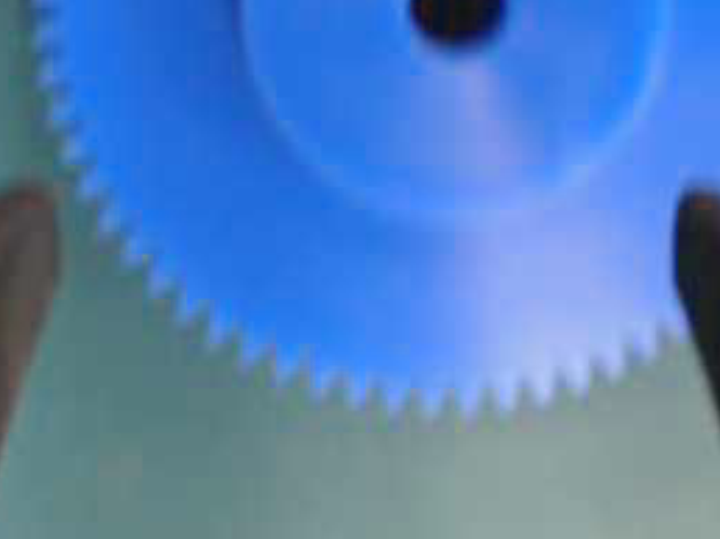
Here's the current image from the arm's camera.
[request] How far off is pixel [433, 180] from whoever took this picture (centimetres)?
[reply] 19.0 centimetres.
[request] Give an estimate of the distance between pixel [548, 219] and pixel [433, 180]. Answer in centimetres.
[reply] 1.5 centimetres.
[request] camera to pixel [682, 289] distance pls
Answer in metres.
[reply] 0.164 metres.
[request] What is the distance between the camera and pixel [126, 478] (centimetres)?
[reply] 21.7 centimetres.
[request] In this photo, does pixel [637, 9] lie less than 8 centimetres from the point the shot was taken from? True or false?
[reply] False.
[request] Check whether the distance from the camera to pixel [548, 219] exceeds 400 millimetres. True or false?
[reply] False.
